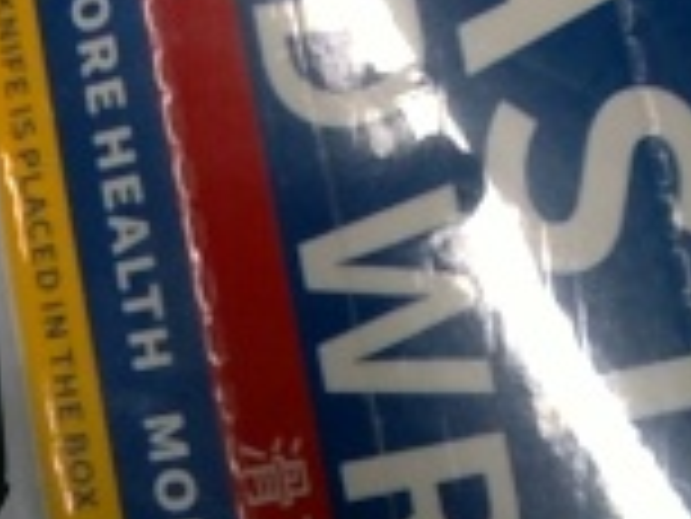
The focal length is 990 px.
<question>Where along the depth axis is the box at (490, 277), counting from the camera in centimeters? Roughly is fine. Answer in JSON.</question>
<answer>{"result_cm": 5}</answer>
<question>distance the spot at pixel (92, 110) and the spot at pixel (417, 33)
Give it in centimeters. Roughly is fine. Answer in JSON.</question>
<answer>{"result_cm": 2}</answer>
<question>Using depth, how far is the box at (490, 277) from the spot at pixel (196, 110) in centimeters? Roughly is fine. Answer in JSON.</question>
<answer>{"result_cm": 2}</answer>
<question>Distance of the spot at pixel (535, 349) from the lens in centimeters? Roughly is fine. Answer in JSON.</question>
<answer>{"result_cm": 5}</answer>
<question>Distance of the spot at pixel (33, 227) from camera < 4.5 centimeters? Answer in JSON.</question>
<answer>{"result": false}</answer>
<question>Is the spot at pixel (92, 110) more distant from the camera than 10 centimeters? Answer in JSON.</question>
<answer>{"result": false}</answer>
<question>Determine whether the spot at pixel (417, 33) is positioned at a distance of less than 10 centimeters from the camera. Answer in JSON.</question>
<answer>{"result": true}</answer>
